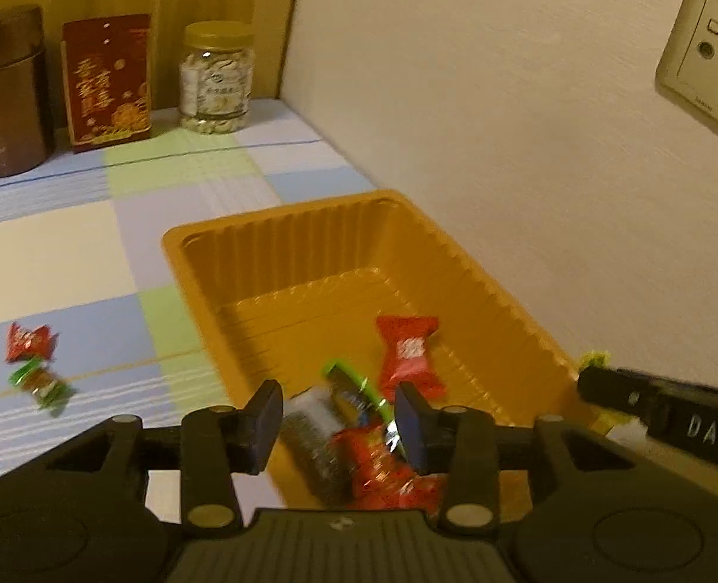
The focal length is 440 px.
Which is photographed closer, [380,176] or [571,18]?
[571,18]

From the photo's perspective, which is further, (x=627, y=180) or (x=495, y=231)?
(x=495, y=231)

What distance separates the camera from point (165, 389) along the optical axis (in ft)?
0.886

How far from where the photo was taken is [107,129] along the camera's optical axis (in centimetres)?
44.5

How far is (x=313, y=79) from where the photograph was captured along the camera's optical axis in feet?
1.875

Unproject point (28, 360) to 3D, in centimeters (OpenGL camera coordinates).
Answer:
(-23.7, -5.1, -25.0)

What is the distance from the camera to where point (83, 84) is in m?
0.388

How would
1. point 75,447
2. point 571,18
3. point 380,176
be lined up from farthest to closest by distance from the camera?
point 380,176 → point 571,18 → point 75,447

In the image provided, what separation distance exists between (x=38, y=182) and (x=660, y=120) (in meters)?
0.591

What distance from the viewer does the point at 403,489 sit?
20.4cm

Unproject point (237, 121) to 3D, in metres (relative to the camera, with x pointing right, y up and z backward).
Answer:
(-0.159, 0.224, -0.535)

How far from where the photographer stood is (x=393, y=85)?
447mm

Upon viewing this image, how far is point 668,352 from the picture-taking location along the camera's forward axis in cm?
26.9

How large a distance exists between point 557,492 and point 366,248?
0.335 metres

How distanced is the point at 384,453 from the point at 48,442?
0.209 m

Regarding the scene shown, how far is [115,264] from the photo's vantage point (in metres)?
0.337

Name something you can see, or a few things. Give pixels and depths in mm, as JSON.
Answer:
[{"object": "wall", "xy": [530, 146], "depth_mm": 333}, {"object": "red box", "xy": [107, 84], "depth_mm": 407}, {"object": "orange plastic tray", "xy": [329, 258], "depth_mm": 370}, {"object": "brown canister", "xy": [7, 93], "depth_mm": 331}, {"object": "red candy", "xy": [388, 476], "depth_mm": 216}, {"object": "nut jar", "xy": [217, 78], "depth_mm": 476}]

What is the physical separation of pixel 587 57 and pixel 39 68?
21.44 inches
